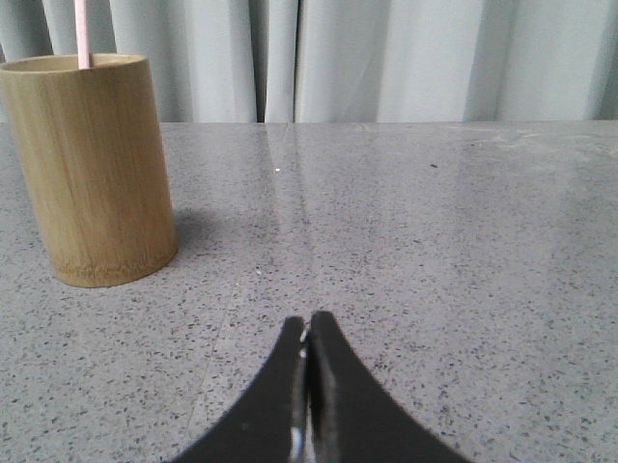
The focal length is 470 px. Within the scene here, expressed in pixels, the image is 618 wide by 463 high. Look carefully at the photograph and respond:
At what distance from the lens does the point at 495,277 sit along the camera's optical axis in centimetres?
29.8

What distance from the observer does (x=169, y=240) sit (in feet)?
1.038

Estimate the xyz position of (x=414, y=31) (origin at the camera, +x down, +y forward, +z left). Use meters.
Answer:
(-0.250, 0.633, -0.144)

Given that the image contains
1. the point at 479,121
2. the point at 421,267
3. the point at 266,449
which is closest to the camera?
the point at 266,449

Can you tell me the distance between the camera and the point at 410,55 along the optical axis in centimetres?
64.8

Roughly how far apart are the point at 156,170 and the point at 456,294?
195 millimetres

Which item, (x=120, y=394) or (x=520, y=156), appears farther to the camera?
(x=520, y=156)

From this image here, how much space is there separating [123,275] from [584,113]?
2.069 feet

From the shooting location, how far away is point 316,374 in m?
0.088

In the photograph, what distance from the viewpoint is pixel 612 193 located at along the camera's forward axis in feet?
1.374

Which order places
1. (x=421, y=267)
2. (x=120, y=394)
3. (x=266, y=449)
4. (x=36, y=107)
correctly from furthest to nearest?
1. (x=421, y=267)
2. (x=36, y=107)
3. (x=120, y=394)
4. (x=266, y=449)

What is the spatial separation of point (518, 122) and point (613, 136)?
112 mm

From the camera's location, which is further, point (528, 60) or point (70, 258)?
point (528, 60)

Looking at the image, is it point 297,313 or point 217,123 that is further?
point 217,123

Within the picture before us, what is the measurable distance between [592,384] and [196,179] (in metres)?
0.361

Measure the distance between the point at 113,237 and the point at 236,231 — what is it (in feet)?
0.333

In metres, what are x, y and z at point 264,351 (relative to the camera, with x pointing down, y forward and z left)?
(0.066, 0.239, 0.021)

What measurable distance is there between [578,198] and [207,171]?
34.5 centimetres

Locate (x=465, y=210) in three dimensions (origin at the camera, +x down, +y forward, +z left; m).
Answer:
(-0.008, 0.389, -0.131)

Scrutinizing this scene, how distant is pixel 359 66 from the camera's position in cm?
65.7

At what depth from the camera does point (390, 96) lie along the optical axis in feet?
2.239

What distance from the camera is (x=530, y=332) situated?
0.250 m

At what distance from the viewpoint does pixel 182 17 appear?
643mm
